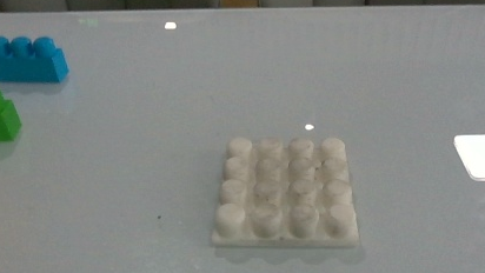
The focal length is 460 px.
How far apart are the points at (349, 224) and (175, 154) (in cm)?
20.9
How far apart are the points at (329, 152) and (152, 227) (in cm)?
18.7
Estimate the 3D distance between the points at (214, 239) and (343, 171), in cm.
13.9
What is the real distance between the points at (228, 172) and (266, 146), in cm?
4.9
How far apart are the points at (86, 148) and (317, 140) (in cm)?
29.0
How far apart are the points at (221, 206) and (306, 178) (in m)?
0.08
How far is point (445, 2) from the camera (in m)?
1.08
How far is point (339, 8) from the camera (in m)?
1.00
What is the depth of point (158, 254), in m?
0.41
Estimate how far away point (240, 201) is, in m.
0.41
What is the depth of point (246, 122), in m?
0.57
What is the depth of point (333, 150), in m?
0.47
